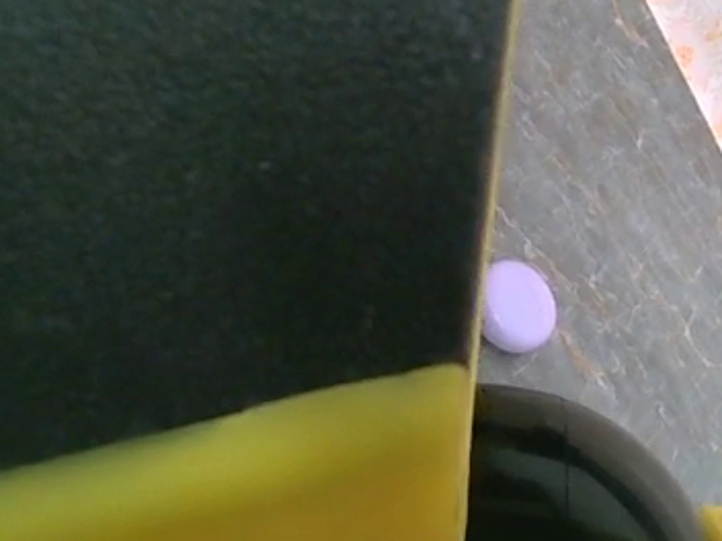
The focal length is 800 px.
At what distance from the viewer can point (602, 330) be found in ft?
1.478

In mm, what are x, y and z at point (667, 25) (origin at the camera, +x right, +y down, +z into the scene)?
(263, -212, 653)

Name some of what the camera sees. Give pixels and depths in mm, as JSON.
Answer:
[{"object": "lavender disc-shaped case", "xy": [517, 308], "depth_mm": 400}]

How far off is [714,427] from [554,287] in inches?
5.35

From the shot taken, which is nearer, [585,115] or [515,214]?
[515,214]

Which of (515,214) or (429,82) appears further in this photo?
(515,214)

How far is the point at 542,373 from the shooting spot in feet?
1.363

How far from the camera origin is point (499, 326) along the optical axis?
0.393 metres

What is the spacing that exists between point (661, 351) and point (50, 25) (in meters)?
0.471

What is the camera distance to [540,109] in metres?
0.506

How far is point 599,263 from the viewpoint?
0.473 meters

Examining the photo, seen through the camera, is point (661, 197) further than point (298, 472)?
Yes

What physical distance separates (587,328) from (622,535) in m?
0.391

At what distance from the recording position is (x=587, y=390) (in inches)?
16.77

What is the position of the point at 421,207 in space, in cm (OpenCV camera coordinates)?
(0.4, -0.4, 4.6)

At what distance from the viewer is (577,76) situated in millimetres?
544

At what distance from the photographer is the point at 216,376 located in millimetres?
49
